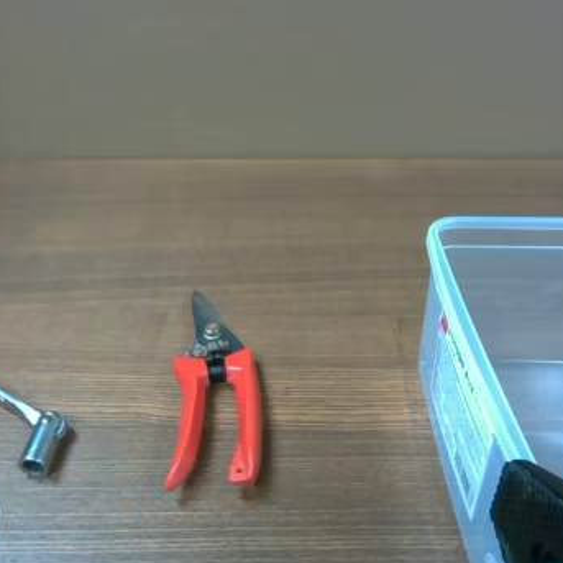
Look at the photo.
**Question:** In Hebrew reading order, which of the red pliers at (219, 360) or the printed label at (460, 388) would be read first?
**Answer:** the printed label

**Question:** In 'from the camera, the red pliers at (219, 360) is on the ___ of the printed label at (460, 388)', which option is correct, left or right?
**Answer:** left

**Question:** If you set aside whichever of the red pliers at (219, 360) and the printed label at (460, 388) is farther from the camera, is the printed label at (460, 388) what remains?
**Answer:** yes

